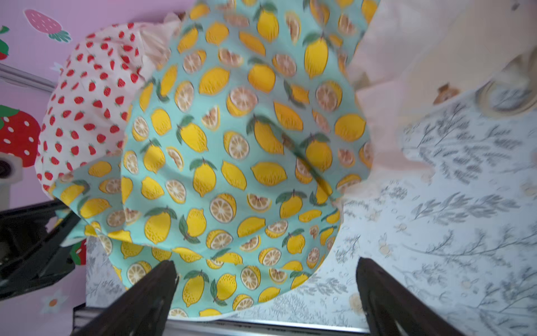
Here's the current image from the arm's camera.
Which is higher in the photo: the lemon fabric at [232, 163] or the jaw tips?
The lemon fabric at [232, 163] is higher in the photo.
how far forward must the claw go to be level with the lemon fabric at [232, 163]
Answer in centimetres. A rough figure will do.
About 6 cm, forward only.
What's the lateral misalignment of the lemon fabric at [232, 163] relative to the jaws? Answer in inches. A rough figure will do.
About 1 in to the left, I think.
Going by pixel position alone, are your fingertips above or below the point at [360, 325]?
In the picture, the fingertips are above the point at [360, 325].
